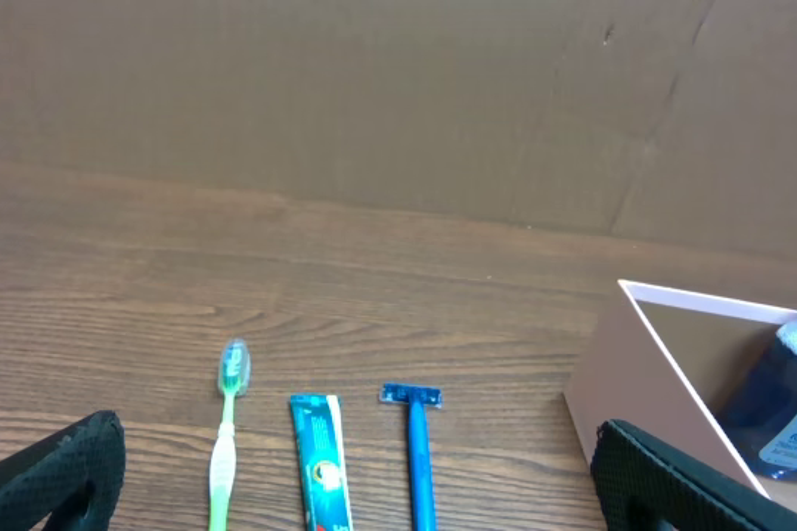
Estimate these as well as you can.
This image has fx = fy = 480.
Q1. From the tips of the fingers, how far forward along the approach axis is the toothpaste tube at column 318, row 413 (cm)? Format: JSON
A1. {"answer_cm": 15.9}

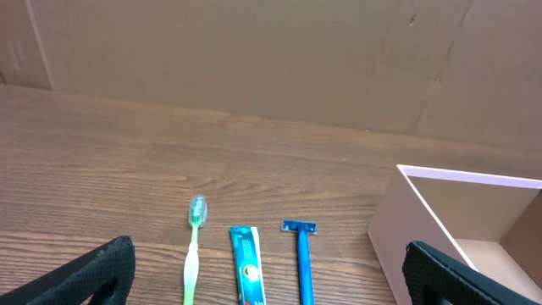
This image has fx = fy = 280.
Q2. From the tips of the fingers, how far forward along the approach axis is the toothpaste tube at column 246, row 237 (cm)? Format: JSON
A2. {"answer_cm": 15.9}

